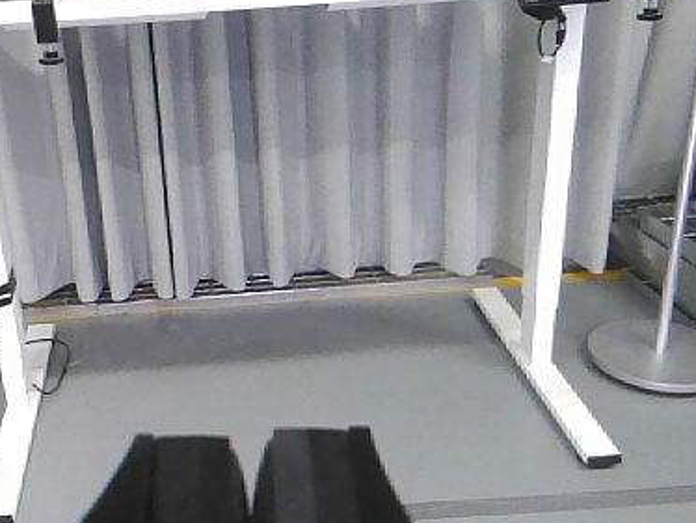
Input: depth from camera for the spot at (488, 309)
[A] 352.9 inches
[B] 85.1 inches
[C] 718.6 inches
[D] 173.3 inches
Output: B
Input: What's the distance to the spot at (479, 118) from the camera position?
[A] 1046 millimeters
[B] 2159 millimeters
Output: B
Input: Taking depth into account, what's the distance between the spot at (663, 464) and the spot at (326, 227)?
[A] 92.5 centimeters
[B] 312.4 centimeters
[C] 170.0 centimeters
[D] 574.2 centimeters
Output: A
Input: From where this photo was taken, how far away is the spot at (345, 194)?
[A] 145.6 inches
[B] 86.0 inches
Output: B
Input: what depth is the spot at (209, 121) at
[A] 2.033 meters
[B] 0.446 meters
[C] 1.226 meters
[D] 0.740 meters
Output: A
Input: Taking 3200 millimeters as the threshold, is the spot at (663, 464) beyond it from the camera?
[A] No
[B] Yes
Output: A
